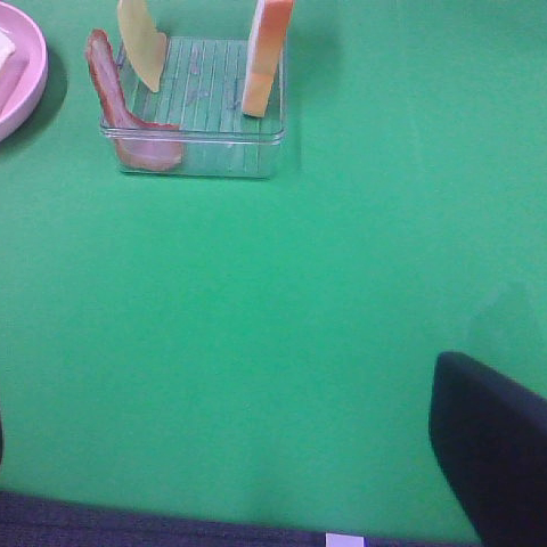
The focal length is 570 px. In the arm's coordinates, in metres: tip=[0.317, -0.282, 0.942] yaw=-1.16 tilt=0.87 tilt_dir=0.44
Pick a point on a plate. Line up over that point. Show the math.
Plate: pixel (14, 96)
Spot straight below the gripper: (209, 502)
Offset right in the picture ≈ -0.163 m
Offset up in the picture ≈ 0.323 m
Picture right, in the arm's axes = (cos(yaw), sin(yaw)) = (cos(-1.16), sin(-1.16)) = (0.399, -0.917)
Picture up, in the arm's axes = (-sin(yaw), cos(yaw)) = (0.917, 0.399)
Move = offset right · picture right + offset up · picture up = -0.163 · (0.399, -0.917) + 0.323 · (0.917, 0.399) = (0.231, 0.278) m
Goal = tip + move = (0.317, -0.282) + (0.231, 0.278) = (0.548, -0.004) m
Length of the move = √(0.231² + 0.278²) = 0.361 m
Lined up before moving (within 0.02 m)? 0.361 ≥ 0.02, so no
